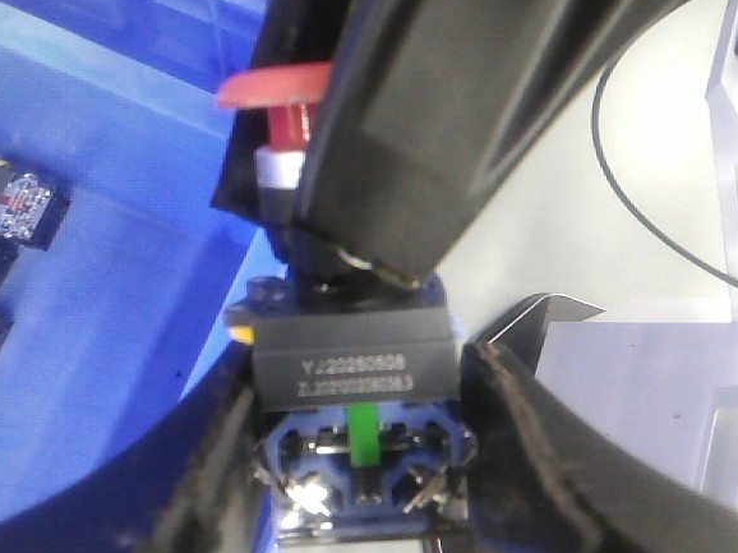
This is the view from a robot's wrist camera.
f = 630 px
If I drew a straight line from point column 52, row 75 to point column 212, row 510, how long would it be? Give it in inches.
8.1 in
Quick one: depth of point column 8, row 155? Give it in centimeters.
Approximately 35.3 cm.
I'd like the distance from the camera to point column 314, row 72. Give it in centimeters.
Point column 314, row 72 sits about 9.9 cm away.
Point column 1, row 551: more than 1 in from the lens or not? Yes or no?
Yes.
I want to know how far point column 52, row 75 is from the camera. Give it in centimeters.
Maybe 23.0 cm.
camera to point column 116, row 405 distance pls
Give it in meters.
Point column 116, row 405 sits about 0.353 m away.
